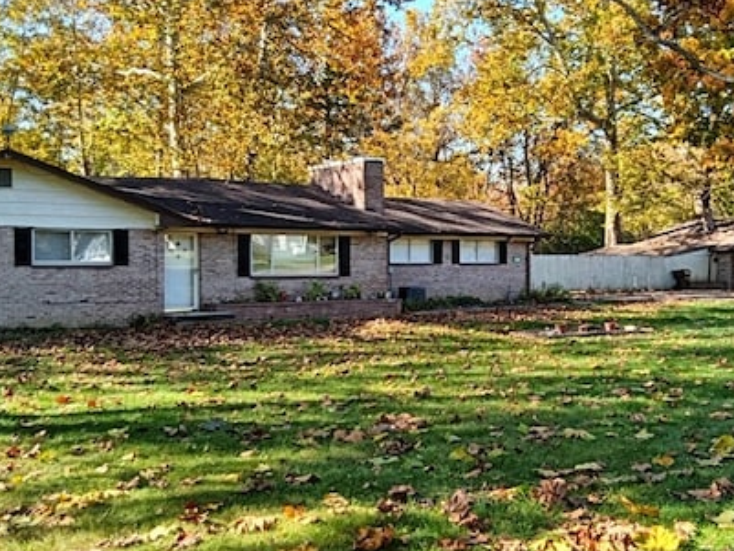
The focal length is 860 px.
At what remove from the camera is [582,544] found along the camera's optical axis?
156 inches

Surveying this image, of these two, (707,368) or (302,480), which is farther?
(707,368)

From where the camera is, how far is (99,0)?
29.6 meters

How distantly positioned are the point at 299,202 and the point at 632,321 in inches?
426

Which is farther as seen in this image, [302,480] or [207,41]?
[207,41]

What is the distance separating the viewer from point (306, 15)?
27.2 m

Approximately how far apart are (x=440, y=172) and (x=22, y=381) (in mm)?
35024

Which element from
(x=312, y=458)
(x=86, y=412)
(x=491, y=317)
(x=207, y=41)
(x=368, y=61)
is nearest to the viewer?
(x=312, y=458)

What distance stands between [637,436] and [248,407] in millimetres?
3790

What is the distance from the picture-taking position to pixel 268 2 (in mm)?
26211

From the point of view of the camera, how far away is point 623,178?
37.6 meters

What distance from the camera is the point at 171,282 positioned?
72.3 feet

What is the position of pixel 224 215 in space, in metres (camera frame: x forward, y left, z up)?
(22.64, 3.66, 1.56)

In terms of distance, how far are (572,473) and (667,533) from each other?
4.46 feet

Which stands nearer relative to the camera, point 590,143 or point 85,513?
point 85,513

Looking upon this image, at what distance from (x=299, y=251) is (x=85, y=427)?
53.9 feet

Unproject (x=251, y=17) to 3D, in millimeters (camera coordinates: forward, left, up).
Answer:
(26011, 3389, 7677)

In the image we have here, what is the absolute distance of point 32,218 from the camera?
19.6 m

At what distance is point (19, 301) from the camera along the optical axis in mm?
19473

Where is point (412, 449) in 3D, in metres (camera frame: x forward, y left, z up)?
(6.26, -0.34, -1.28)

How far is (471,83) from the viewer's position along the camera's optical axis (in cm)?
3931

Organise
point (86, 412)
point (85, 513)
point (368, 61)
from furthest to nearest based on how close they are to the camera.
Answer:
point (368, 61) > point (86, 412) > point (85, 513)

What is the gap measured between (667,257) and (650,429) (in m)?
36.3
